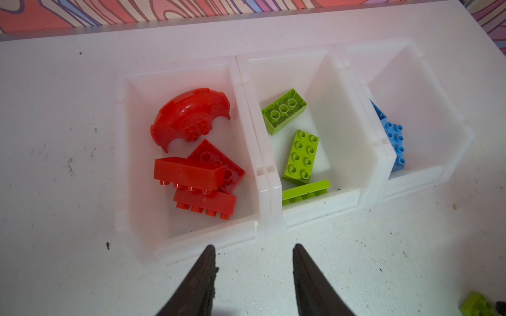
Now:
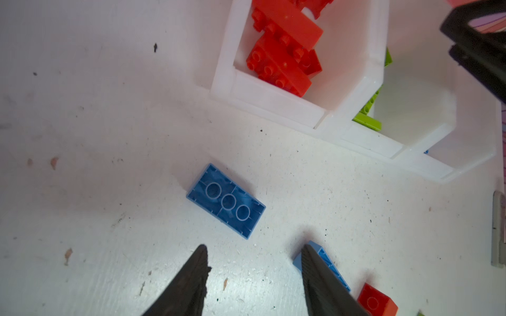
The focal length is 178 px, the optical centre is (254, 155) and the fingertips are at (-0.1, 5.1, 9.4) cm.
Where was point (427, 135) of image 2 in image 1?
[374, 171]
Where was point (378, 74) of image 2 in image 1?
[275, 180]
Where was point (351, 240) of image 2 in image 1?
[367, 307]
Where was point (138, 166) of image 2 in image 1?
out of view
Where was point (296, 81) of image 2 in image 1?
[221, 206]
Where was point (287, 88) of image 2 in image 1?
[218, 215]
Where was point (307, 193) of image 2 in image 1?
[290, 285]
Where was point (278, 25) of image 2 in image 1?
[179, 184]
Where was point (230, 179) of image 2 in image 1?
out of view
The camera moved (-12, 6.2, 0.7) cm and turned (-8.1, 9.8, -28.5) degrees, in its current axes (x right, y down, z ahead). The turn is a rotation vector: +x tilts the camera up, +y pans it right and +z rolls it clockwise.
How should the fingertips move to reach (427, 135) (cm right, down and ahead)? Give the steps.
In image 1: (374, 171)
Lens distortion: small
With the camera's turn undone = (374, 171) rotated by (8.1, -9.8, 28.5) degrees = (320, 189)
Parallax in x = 320 − 427 = -107 px
Pixels from centre = 320 − 254 = 66 px
Depth = (focal length × move right − pixels from centre × move ahead) / parallax = (178 × (-12) − 66 × 0.7) / (-107) = (-2136 − 46.2) / (-107) = -2182.2 / (-107) = 20.4 cm
Right of the camera ≈ 19.9 cm
Down from the camera ≈ -2.1 cm
Offset = (right, down, depth) − fingertips = (19.9, -2.1, 20.4) − (-0.1, 5.1, 9.4) = (20.0, -7.2, 11.0) cm
Would closing now pinch that exact spot? no
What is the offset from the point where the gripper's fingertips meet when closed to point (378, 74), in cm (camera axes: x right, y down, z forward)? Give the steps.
In image 1: (275, 180)
Lens distortion: small
With the camera's turn undone = (275, 180) rotated by (8.1, -9.8, 28.5) degrees = (237, 155)
Parallax in x = 237 − 378 = -141 px
Pixels from centre = 237 − 254 = -17 px
Depth = (focal length × move right − pixels from centre × move ahead) / parallax = (178 × (-12) − (-17) × 0.7) / (-141) = (-2136 − (-11.9)) / (-141) = -2124.1 / (-141) = 15.1 cm
Right of the camera ≈ 10.6 cm
Down from the camera ≈ -6.4 cm
Offset = (right, down, depth) − fingertips = (10.6, -6.4, 15.1) − (-0.1, 5.1, 9.4) = (10.7, -11.5, 5.7) cm
Would closing now pinch that exact spot? no
